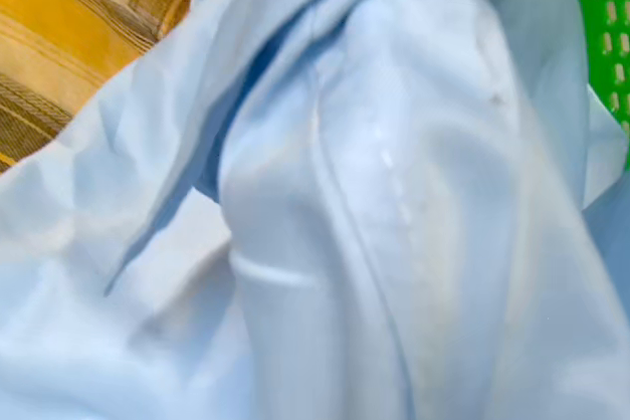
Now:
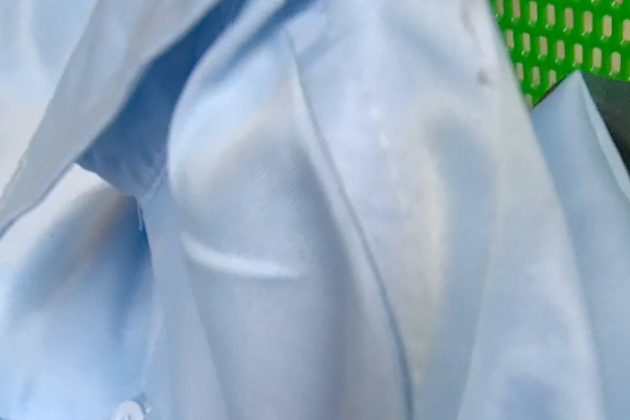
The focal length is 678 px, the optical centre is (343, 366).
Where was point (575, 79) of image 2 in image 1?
out of view
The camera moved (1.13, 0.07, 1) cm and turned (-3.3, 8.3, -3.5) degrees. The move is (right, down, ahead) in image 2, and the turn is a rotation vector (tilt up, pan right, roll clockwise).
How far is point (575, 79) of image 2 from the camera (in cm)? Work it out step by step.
In image 1: out of view, so can't triangulate
Depth by eye ≈ 15.2 cm
